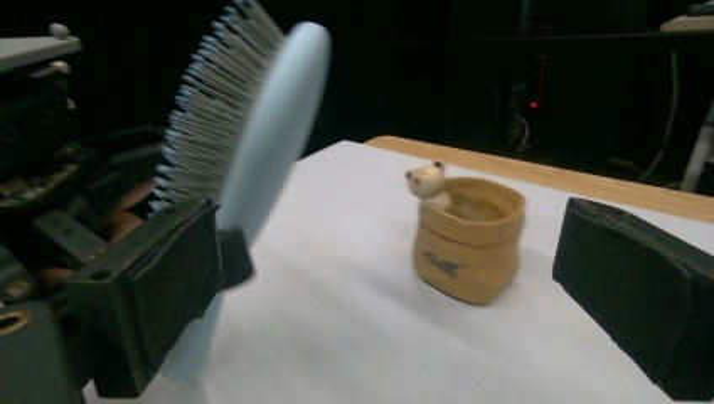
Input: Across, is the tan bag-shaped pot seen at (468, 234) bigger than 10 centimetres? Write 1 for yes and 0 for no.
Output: 0
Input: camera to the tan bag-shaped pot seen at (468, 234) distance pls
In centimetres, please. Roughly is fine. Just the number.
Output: 25
